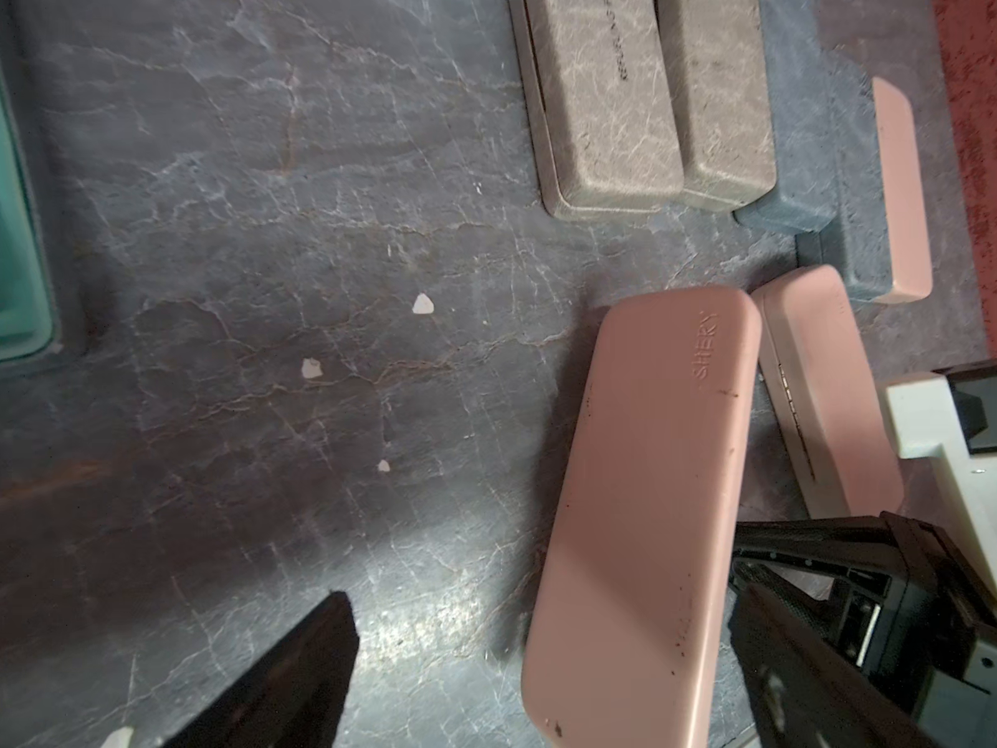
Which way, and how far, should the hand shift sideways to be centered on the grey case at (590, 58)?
right: 0.8 in
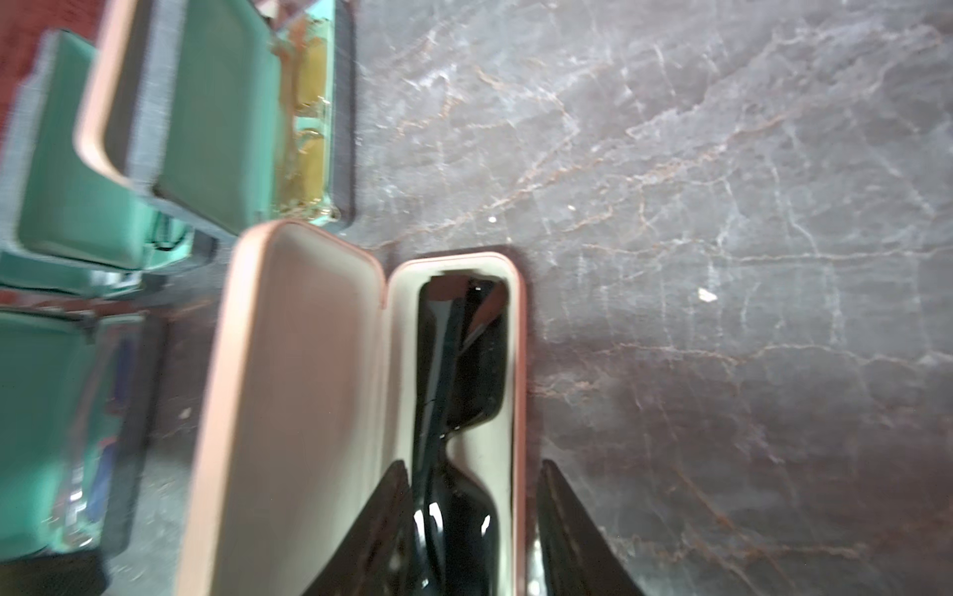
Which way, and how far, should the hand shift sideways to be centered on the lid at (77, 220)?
left: 11.2 in
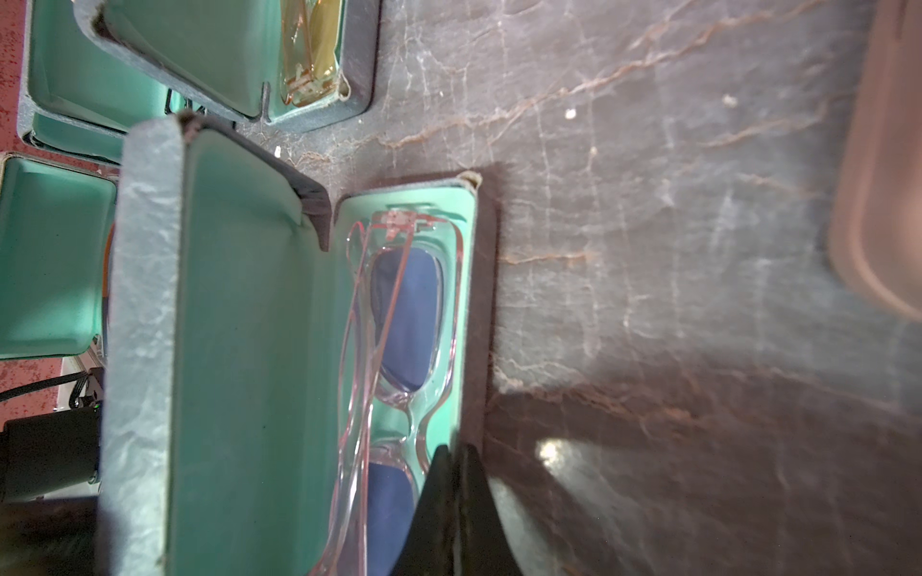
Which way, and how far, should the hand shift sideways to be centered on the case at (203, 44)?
left: 4.4 in
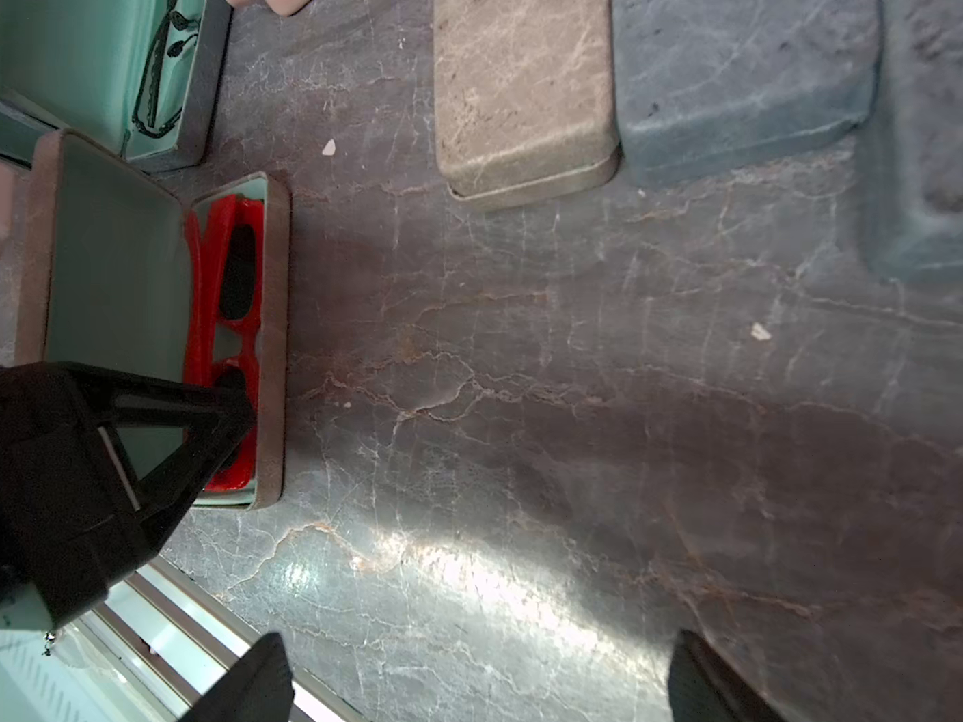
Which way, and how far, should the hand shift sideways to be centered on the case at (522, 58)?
right: 0.6 in
